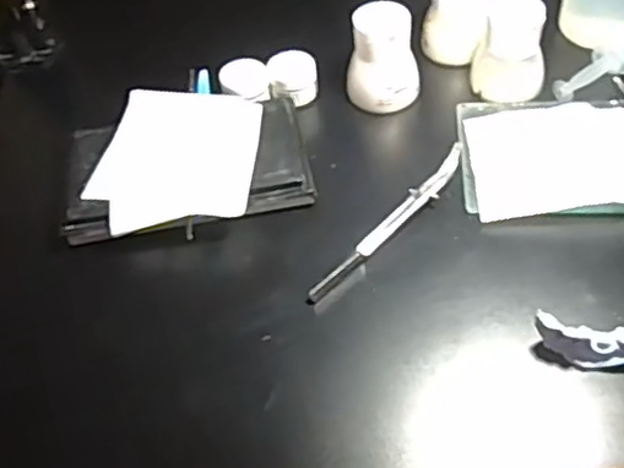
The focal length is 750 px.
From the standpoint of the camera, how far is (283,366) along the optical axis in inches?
15.89

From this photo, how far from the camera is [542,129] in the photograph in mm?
492

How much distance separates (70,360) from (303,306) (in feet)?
0.44

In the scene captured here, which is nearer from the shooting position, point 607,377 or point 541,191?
point 607,377

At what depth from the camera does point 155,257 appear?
0.45 m

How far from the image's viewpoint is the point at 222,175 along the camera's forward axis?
1.536ft

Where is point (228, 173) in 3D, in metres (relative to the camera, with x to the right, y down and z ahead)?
(-0.052, -0.038, 0.469)

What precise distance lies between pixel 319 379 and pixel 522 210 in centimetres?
16.4

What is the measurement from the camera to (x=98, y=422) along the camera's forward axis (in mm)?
411

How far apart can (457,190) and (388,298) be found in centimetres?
9.0

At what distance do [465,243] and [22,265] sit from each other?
10.61 inches

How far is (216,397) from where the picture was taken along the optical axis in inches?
15.62

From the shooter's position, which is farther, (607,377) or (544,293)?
(544,293)

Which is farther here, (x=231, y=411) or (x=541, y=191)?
(x=541, y=191)

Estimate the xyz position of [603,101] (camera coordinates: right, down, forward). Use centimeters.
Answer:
(20.2, -9.2, 51.1)

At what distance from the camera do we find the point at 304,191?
468 millimetres

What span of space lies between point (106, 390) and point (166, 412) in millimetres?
38

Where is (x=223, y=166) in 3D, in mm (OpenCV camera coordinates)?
(-55, -43, 474)

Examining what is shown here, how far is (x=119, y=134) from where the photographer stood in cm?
50.1

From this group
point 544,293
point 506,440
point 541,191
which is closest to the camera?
point 506,440

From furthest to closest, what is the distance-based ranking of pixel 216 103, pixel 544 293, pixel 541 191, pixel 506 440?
pixel 216 103, pixel 541 191, pixel 544 293, pixel 506 440

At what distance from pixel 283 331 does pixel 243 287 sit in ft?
0.11

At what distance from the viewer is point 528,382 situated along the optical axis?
0.39m
